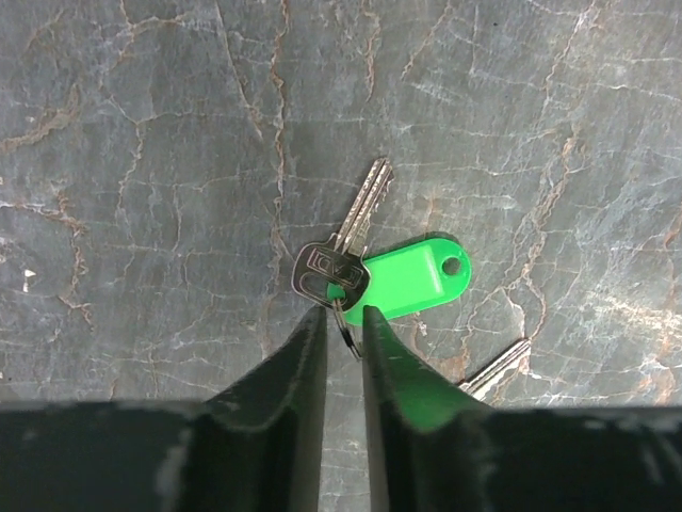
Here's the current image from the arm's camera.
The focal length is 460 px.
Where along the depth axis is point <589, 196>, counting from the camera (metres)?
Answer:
approx. 0.147 metres
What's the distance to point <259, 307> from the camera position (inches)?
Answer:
approx. 6.3 inches
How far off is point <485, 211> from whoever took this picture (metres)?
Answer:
approx. 0.148 metres
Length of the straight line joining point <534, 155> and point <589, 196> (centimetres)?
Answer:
approx. 2.5 centimetres
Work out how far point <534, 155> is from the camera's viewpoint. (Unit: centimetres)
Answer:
approx. 14.1 centimetres
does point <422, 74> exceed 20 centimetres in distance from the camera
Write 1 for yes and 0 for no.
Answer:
0
